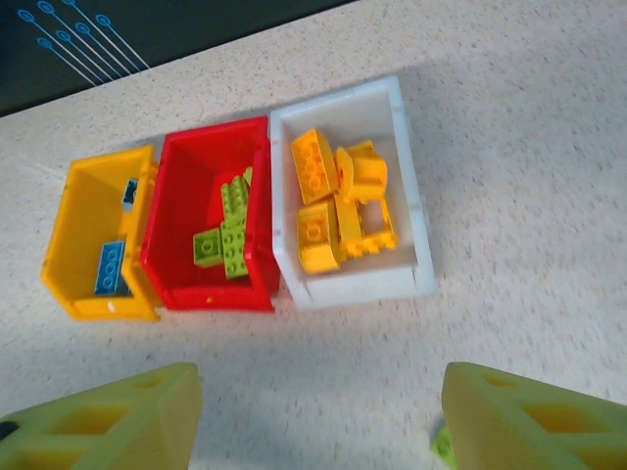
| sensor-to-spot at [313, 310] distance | 0.367 m |
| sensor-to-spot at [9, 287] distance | 0.530 m |
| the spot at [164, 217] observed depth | 0.379 m |
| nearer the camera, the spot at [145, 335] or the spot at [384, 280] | The spot at [384, 280] |
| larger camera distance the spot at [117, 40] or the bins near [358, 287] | The spot at [117, 40] |
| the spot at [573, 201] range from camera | 0.319 m |
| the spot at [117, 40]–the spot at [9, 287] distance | 0.379 m |
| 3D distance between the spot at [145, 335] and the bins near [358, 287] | 0.257 m |
